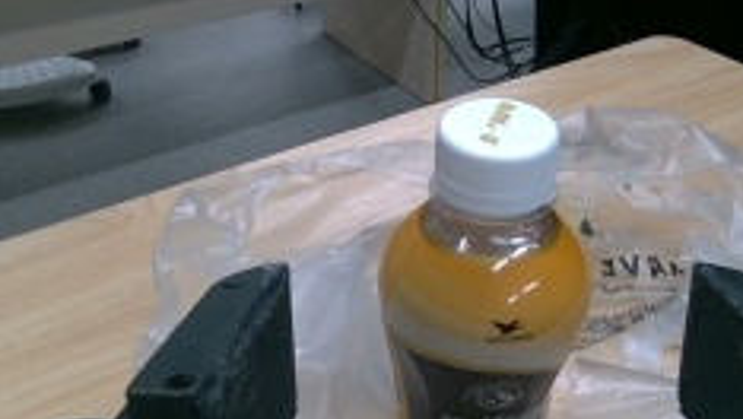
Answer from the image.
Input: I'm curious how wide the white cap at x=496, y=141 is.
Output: 2.8 centimetres
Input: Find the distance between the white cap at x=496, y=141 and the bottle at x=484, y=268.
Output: 3.1 centimetres
